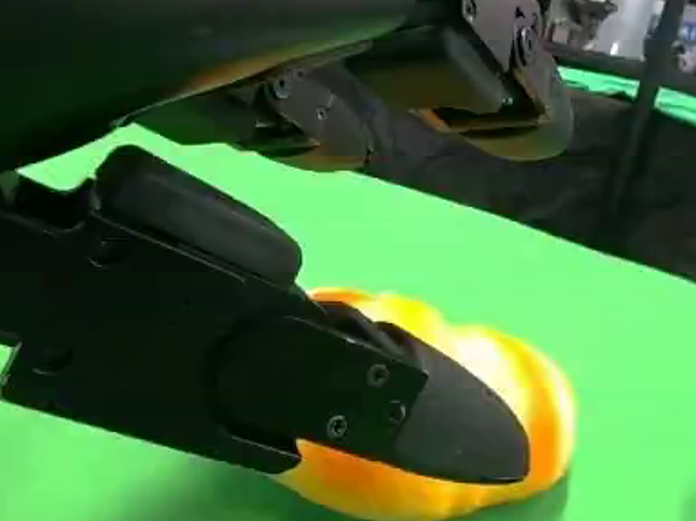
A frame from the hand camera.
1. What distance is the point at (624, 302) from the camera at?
41.1 cm
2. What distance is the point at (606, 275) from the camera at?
45.6 cm
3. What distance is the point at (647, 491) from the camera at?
23.1 cm
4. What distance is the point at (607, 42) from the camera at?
159.2 cm
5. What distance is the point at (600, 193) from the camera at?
89.7 cm
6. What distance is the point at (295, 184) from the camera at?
53.1 cm
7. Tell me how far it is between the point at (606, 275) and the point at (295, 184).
22.9 cm
